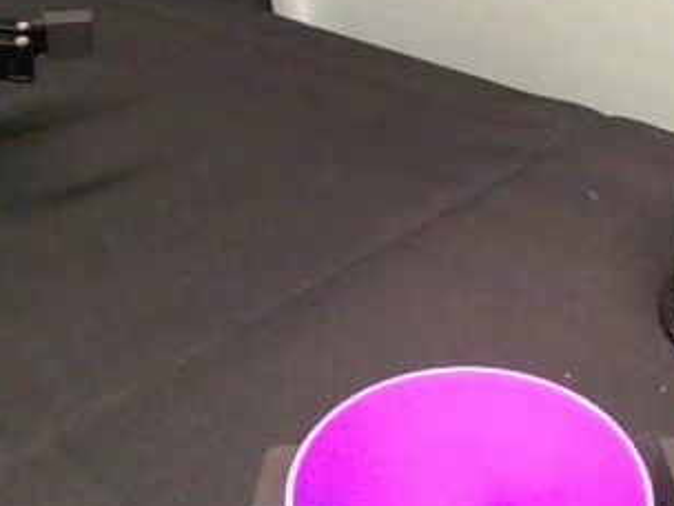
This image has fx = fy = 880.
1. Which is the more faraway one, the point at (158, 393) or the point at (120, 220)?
The point at (120, 220)
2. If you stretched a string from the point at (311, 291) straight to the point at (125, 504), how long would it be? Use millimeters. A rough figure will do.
117 mm
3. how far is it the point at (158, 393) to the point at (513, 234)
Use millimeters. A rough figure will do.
165 mm
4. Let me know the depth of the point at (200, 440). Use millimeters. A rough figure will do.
286 mm
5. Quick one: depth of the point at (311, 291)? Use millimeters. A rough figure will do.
354 mm
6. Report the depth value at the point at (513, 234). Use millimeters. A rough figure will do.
380 mm
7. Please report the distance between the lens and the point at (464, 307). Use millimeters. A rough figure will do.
338 mm
